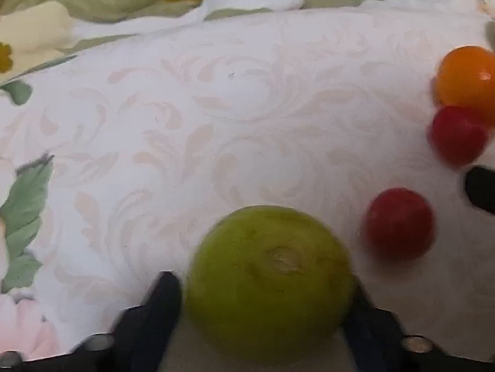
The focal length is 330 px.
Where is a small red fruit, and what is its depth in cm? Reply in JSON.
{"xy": [399, 229], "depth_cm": 11.9}
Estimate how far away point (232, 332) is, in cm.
8.6
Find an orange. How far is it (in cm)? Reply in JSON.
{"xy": [473, 77], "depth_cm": 15.0}
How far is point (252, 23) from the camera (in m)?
0.199
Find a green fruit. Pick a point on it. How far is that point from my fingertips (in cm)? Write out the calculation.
Where the fingertips would meet: at (259, 281), depth ≈ 13.1 cm
Green fruit: at (269, 287), depth ≈ 8.4 cm
Ahead = object depth - fingertip depth = 8.4 - 13.1 = -4.7 cm
Right of the fingertips ≈ 0.3 cm
Down from the fingertips ≈ -1.1 cm
Straight-line distance = √(ahead² + right² + down²) = √((-4.7)² + 0.3² + (-1.1)²) = 4.8 cm
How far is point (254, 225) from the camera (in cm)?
9.5
